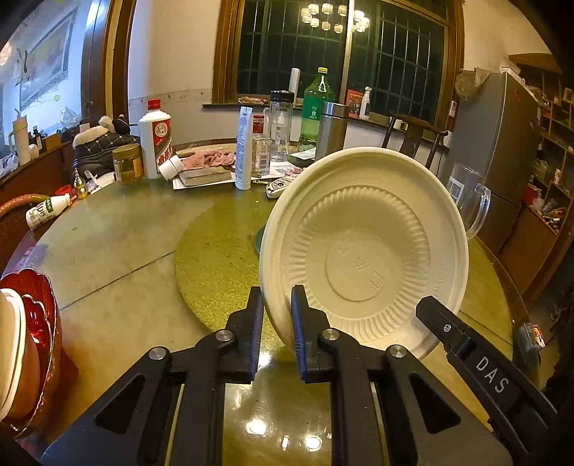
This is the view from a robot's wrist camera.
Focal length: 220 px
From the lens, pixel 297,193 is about 0.128m away.
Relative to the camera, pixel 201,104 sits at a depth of 1.421m.
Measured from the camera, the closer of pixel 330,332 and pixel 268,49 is pixel 330,332.
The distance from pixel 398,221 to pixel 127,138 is 0.733m.
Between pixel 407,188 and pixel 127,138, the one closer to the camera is pixel 407,188.
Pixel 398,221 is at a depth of 0.152m.
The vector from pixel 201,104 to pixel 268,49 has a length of 0.703m.
